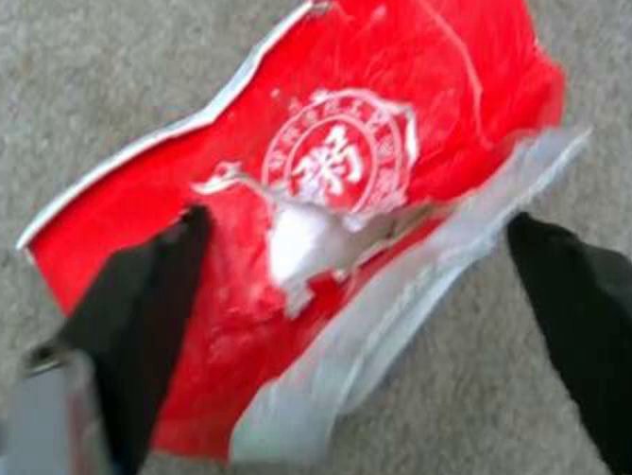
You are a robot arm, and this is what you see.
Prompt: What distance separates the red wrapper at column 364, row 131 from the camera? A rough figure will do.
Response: 122 millimetres

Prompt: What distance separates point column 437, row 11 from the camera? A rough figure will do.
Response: 134 millimetres

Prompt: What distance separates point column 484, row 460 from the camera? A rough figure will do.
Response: 154 millimetres

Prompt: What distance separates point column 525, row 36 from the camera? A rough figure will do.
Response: 140 millimetres

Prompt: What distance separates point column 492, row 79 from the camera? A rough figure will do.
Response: 130 millimetres

